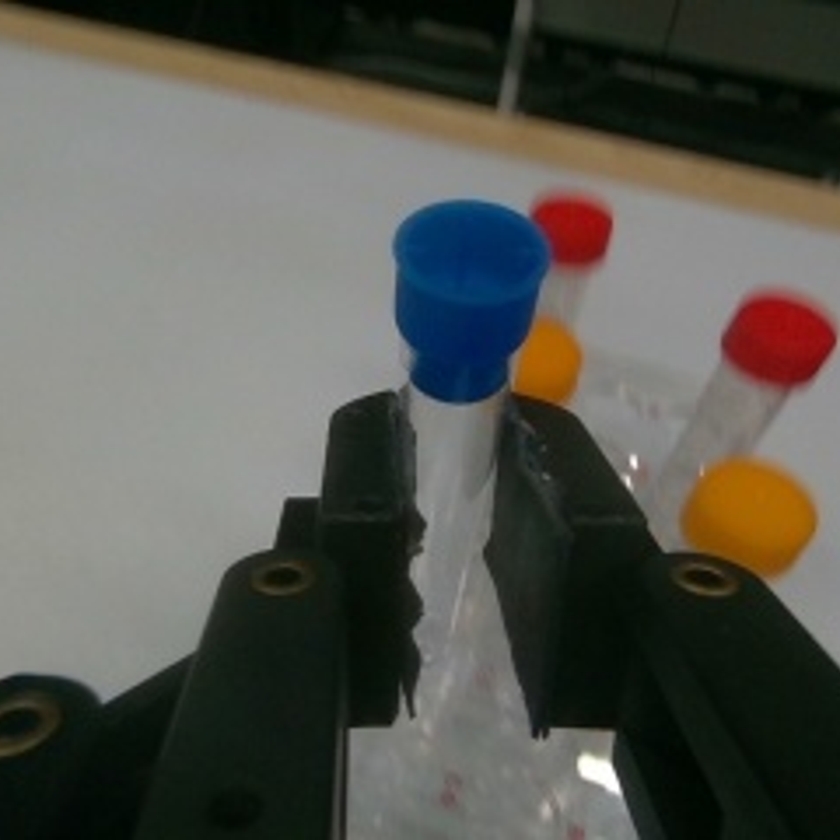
Along the camera's viewing axis, the red cap at (778, 341) is 157 mm out.
The real width of the red cap at (778, 341) is roughly 20 mm.
